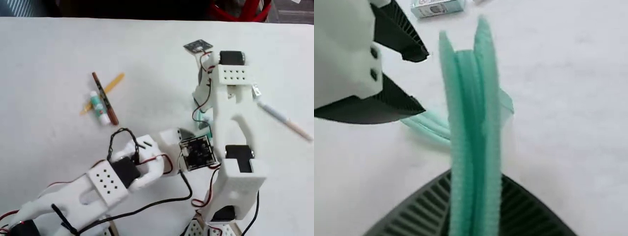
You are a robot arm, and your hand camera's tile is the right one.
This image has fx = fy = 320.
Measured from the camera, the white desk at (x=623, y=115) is 212 mm away.
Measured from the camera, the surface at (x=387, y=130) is 306 mm away.
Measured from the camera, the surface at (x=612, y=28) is 240 mm away.
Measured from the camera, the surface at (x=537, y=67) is 258 mm away.
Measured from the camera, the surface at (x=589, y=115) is 223 mm away.
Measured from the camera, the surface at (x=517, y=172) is 232 mm away.
